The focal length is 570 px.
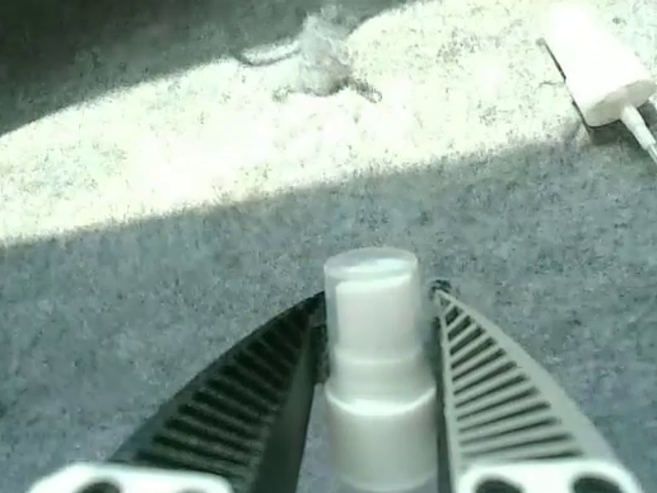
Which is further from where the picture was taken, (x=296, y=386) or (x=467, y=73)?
(x=467, y=73)

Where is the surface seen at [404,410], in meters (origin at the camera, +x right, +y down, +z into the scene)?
(0.015, 0.032, 0.112)

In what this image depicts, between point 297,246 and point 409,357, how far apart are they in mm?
116

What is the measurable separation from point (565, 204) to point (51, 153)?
0.23 metres

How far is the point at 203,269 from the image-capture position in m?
0.24

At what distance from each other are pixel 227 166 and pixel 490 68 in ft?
0.38

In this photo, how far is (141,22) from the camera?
0.28m

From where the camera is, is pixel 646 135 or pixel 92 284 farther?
pixel 92 284

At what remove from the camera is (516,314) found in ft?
0.63

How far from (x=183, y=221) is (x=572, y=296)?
156 millimetres

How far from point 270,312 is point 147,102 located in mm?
120

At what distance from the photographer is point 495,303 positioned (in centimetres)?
19.6

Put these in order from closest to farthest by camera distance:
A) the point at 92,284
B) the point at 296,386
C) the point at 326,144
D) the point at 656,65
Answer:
the point at 296,386 → the point at 656,65 → the point at 326,144 → the point at 92,284

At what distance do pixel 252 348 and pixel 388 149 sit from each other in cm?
12.7

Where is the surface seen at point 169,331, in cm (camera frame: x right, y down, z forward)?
(-6.4, 3.4, 23.7)

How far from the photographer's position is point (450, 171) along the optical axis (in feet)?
0.69

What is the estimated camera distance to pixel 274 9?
257 millimetres

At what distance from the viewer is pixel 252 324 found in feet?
0.74

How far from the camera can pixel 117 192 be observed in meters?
0.26

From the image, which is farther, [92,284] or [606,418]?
[92,284]

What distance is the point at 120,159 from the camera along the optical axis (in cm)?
26.6

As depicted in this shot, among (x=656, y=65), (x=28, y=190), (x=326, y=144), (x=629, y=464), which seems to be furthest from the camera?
(x=28, y=190)

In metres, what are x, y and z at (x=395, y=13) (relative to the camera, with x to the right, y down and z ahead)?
(0.028, -0.097, 0.235)
